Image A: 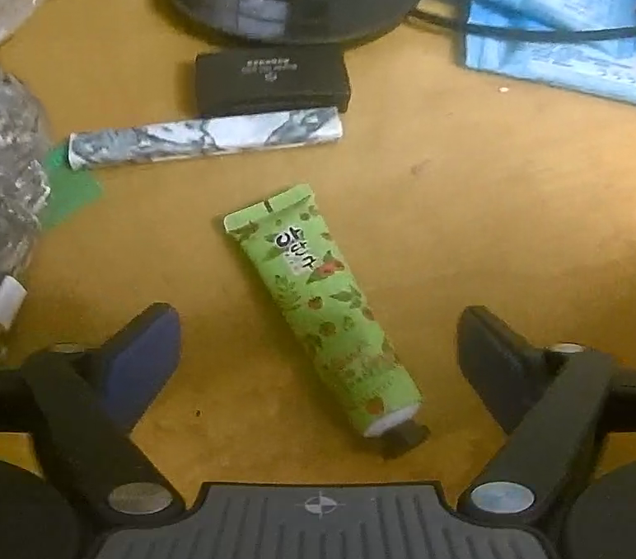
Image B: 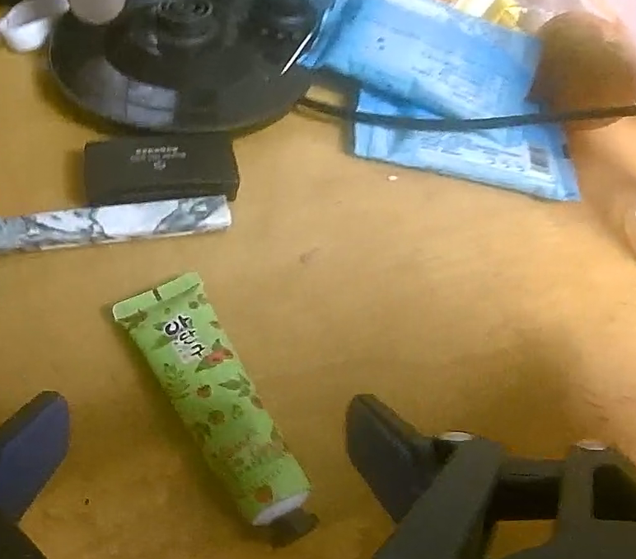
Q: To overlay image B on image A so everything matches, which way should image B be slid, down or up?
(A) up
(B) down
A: A
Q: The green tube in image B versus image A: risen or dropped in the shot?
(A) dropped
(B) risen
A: A
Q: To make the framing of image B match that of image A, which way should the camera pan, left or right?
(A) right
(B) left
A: B
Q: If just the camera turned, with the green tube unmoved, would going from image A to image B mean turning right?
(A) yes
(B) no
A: A
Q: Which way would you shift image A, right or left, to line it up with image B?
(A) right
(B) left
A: B
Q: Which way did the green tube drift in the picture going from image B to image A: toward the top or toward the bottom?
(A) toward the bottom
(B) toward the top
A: B
